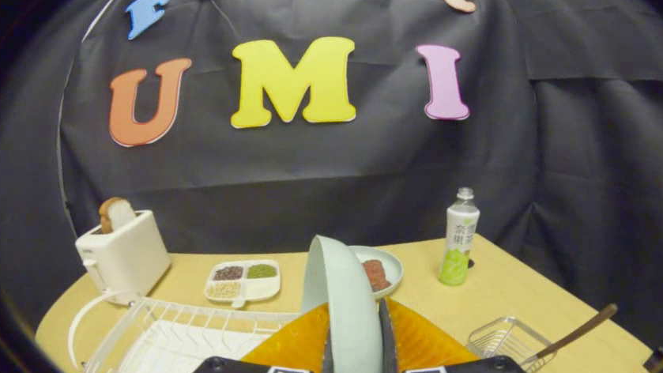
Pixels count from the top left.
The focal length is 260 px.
From the camera, how far is the small dish at (387, 269)? In cm, please. Answer in a sentence.
The small dish at (387, 269) lies at roughly 52 cm from the camera.
I want to know how far the wooden table at (544, 281) is from the camera. In cm, please. Answer in a sentence.
Relative to the camera, the wooden table at (544, 281) sits at a depth of 37 cm.
At what distance from the camera does point (251, 344) appear? In cm, please. Answer in a sentence.
Relative to the camera, point (251, 344) sits at a depth of 29 cm.
what depth is point (423, 167) at
In cm, please. Answer in a sentence.
The distance from the camera to point (423, 167) is 73 cm.
